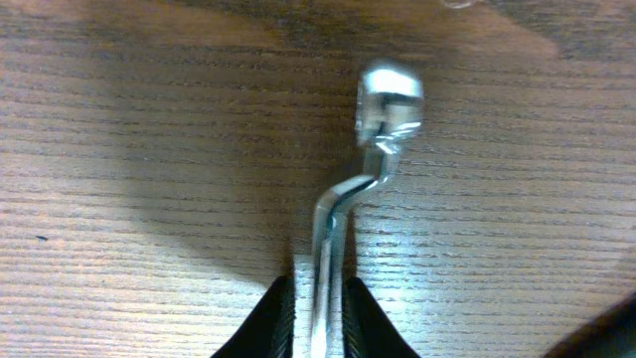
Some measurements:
further back: the point at (589, 20) or the point at (227, 282)	the point at (227, 282)
z offset the point at (605, 244) from the point at (137, 94)	2.1 centimeters
the point at (108, 239) range from camera	9.0 centimeters
estimated depth of the point at (31, 283)	9.6 centimeters
depth at the point at (187, 149)	7.9 centimeters
line length the point at (605, 244) to the point at (187, 149)	12.1 centimeters
the point at (227, 282) to the point at (137, 94) straight line	5.8 centimeters
